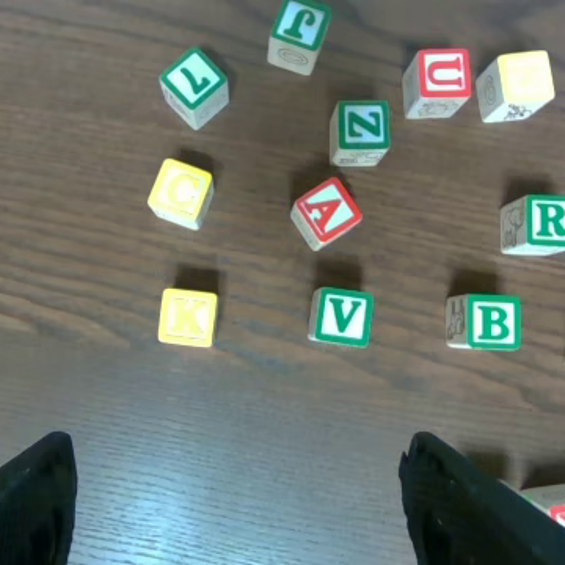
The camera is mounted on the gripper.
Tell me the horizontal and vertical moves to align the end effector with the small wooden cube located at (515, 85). 16.4 cm right, 4.6 cm up.
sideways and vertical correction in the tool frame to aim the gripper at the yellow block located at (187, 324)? 2.6 cm left, 7.3 cm down.
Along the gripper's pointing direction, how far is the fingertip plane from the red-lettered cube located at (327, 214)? 20.6 cm.
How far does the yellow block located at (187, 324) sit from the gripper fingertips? 19.1 cm.
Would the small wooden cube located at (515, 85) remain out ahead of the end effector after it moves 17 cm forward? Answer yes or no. Yes.
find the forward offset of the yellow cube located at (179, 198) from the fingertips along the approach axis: 21.3 cm.
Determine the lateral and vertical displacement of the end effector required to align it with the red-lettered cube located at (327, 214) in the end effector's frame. 5.3 cm right, 2.0 cm down.
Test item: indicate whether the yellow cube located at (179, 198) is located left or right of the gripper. Left.
